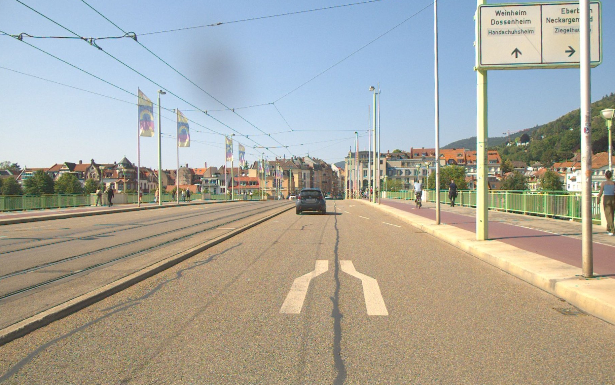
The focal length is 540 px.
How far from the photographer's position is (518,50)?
13684mm

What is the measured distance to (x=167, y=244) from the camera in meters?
14.6

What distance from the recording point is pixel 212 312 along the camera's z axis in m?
6.84

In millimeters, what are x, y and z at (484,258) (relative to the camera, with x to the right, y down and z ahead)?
(3871, 1361, 11810)

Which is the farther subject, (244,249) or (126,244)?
(126,244)

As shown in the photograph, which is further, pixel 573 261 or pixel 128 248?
pixel 128 248

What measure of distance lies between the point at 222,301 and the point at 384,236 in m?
10.8

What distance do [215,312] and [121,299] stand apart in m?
1.55

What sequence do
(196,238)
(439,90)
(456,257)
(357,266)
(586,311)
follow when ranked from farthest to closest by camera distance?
(439,90), (196,238), (456,257), (357,266), (586,311)

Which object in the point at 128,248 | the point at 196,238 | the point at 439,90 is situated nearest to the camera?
the point at 128,248

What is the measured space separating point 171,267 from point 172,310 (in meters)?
3.85

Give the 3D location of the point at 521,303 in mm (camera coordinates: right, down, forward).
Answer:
(2898, 1434, 7339)

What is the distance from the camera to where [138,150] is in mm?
47280

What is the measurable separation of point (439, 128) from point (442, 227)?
3959 mm

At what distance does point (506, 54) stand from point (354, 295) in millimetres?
8703

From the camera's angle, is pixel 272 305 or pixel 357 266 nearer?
pixel 272 305

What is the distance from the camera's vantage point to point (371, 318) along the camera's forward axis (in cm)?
651

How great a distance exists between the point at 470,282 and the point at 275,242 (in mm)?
7410

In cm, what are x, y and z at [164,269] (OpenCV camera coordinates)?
(-270, 138, 1028)

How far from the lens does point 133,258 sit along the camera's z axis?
11352mm

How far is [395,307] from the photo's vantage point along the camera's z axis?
23.3 feet

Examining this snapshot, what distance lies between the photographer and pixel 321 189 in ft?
107

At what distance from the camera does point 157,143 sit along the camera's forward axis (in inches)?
2091
